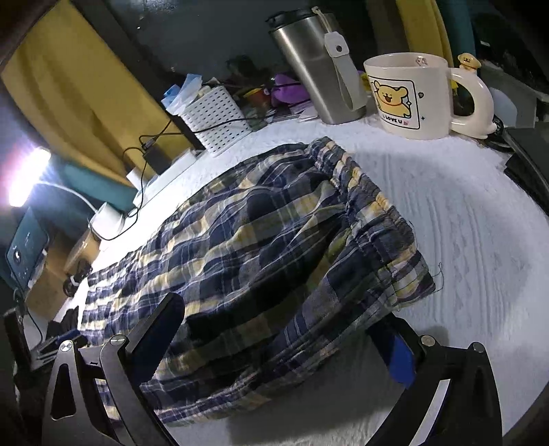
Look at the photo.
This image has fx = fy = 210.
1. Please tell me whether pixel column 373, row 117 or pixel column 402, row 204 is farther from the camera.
Pixel column 373, row 117
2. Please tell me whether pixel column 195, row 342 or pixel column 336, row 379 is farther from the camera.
Pixel column 195, row 342
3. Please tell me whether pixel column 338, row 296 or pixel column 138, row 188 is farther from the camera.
Pixel column 138, row 188
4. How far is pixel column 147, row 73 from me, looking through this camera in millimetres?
About 287 mm
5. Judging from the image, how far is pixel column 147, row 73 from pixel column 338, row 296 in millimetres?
About 508 mm
